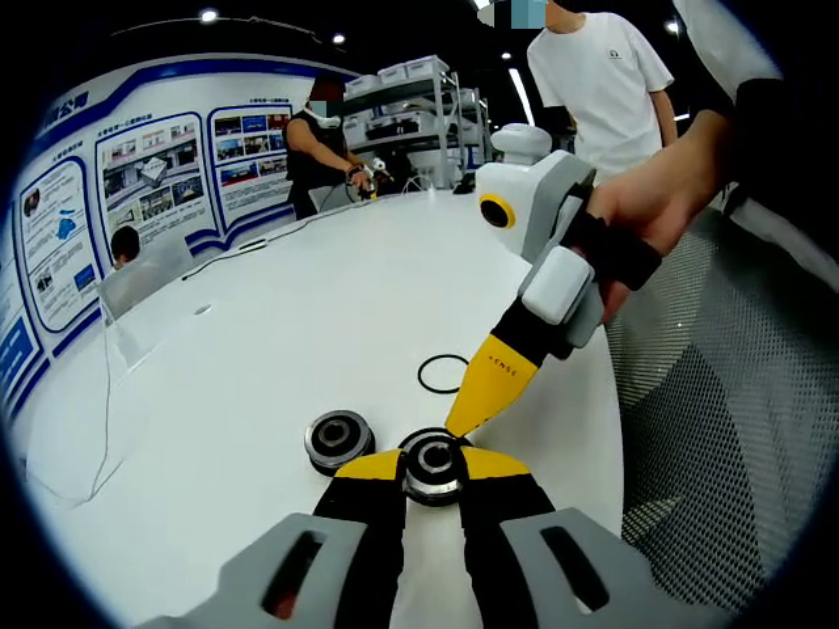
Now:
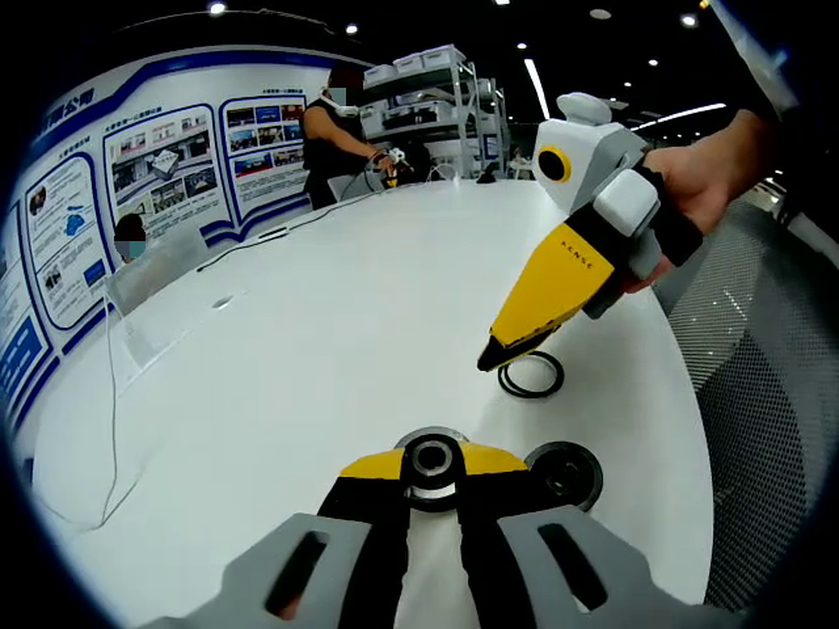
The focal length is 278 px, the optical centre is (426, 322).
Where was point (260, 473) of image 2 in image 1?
[225, 448]
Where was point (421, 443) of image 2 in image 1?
[338, 421]
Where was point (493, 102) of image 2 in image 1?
[476, 112]
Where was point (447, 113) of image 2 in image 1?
[429, 123]
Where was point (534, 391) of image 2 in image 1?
[448, 386]
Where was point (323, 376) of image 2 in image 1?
[280, 373]
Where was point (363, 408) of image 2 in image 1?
[307, 397]
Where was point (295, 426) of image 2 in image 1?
[255, 412]
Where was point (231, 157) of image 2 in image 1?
[217, 166]
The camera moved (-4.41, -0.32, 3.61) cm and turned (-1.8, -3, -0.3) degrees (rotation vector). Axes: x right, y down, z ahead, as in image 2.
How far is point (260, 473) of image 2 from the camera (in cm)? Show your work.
Same point in image 1: (225, 448)
Lens distortion: too large to triangulate
Depth ≈ 13.3 cm
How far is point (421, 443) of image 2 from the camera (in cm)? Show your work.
Same point in image 1: (338, 421)
Lens distortion: too large to triangulate
Depth ≈ 12.8 cm
